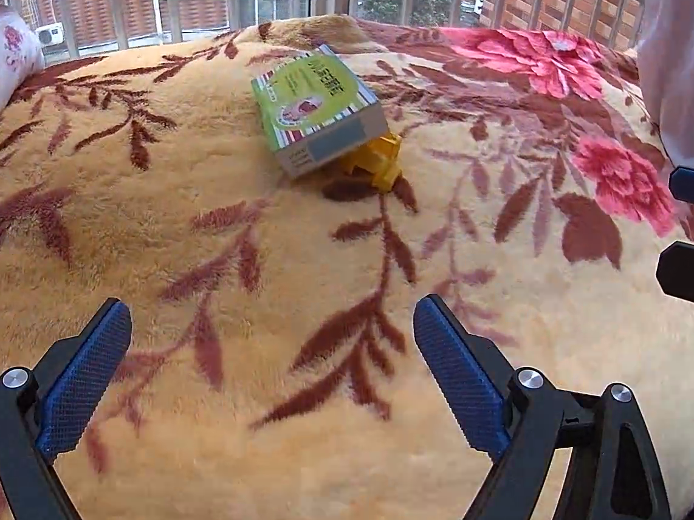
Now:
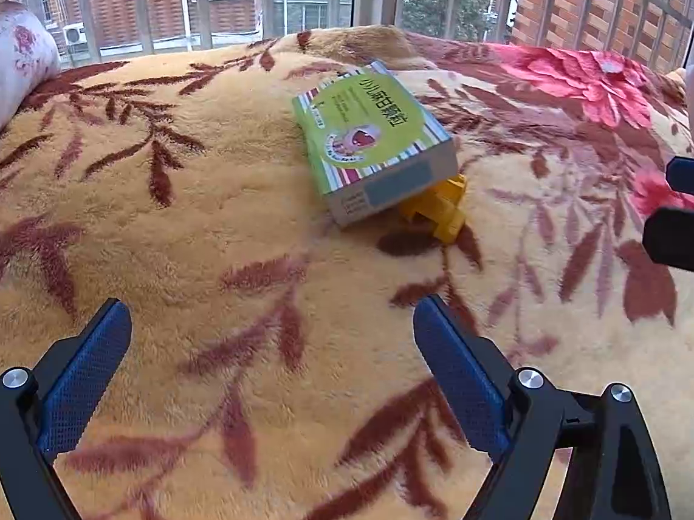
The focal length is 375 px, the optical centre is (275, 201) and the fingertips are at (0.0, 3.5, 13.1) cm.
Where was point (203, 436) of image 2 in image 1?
[178, 349]
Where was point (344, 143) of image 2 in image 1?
[292, 112]
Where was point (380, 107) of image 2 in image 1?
[323, 81]
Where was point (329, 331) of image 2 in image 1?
[281, 260]
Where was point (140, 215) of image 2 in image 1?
[123, 178]
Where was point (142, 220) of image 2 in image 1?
[125, 182]
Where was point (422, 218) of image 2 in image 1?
[360, 170]
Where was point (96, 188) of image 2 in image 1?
[85, 159]
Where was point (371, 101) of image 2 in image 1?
[316, 77]
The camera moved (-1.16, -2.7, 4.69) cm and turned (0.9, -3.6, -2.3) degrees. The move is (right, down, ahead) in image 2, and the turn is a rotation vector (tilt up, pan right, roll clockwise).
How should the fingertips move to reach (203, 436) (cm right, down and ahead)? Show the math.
Match in image 1: (178, 349)
Lens distortion: too large to triangulate
Depth by eye ≈ 15.0 cm
Right of the camera ≈ -3.4 cm
Down from the camera ≈ 11.1 cm
From the fingertips = (right, down, depth) - fingertips = (-3.4, 11.1, 15.0) - (0.0, 3.5, 13.1) = (-3.4, 7.6, 1.9) cm
Between the fingers? no
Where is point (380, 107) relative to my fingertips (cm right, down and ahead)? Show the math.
Match in image 1: (323, 81)
Lens distortion: too large to triangulate
Depth by eye ≈ 25.7 cm
Right of the camera ≈ 7.6 cm
Down from the camera ≈ -6.8 cm
From the fingertips = (right, down, depth) - fingertips = (7.6, -6.8, 25.7) - (0.0, 3.5, 13.1) = (7.6, -10.3, 12.6) cm
Between the fingers? no
